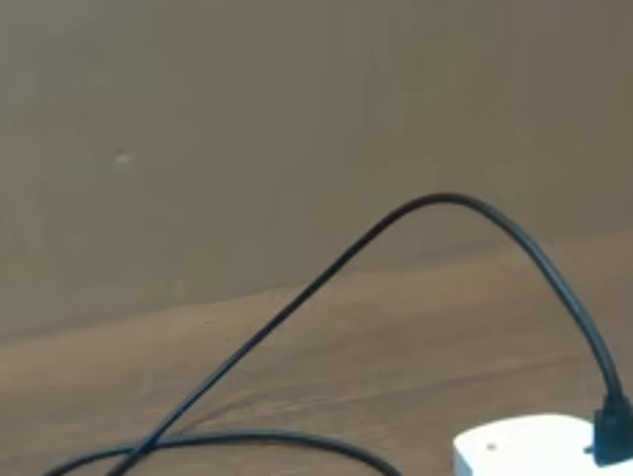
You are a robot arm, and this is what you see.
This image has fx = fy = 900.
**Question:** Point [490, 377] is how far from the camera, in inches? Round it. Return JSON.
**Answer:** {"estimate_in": 20}

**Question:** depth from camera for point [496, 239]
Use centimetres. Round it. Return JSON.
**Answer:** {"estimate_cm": 67}

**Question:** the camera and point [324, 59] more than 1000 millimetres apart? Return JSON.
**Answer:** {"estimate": false}

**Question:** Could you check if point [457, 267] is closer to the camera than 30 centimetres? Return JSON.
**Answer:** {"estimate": false}

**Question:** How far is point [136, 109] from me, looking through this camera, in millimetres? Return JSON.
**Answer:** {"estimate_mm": 590}

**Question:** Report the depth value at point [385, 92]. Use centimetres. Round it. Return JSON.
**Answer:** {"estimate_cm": 62}

